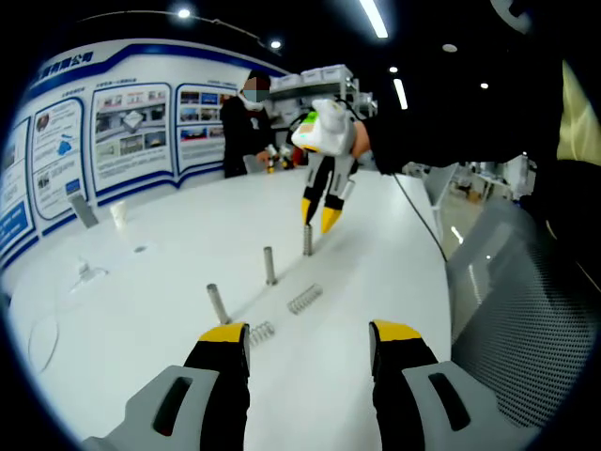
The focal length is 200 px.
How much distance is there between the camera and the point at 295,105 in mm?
2826

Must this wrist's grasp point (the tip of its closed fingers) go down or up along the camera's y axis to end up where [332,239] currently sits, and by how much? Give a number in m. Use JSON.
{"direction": "up", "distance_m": 0.041}

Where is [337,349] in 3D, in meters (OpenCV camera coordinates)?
(0.033, 0.123, 0.178)

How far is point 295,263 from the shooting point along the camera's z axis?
1.081 feet

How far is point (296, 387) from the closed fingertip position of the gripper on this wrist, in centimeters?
8.6

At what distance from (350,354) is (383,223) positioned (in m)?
0.39

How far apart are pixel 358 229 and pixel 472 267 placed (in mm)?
271

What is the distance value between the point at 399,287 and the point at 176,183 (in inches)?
91.53

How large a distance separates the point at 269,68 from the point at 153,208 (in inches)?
123.46

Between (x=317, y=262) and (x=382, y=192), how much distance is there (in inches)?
24.47

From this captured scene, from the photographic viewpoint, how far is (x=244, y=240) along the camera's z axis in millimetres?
405

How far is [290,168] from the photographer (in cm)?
147.9

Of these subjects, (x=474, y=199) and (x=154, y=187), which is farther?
(x=474, y=199)

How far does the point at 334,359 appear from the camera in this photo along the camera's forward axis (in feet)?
0.55

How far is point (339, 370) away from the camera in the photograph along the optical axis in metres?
0.15

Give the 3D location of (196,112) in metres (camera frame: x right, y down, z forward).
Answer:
(-1.276, -1.389, 1.776)

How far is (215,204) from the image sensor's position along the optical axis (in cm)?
65.9

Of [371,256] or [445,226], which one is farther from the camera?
[445,226]

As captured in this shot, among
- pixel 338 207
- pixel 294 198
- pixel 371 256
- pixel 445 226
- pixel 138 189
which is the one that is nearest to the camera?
pixel 338 207

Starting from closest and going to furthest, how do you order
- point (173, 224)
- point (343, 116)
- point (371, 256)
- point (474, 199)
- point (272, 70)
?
point (343, 116) → point (371, 256) → point (173, 224) → point (272, 70) → point (474, 199)

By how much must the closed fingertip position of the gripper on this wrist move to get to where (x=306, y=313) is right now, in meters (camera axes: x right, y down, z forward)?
(-0.002, 0.042, 0.112)

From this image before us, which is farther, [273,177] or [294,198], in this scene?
[273,177]

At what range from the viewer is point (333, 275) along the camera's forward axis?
11.68 inches

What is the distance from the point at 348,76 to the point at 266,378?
285.8 centimetres

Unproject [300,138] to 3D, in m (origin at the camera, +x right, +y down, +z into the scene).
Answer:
(-0.008, -0.125, 0.250)

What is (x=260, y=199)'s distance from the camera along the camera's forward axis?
2.281 feet

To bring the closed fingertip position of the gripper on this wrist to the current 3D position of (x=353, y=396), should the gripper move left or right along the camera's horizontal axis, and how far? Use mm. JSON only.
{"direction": "right", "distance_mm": 39}
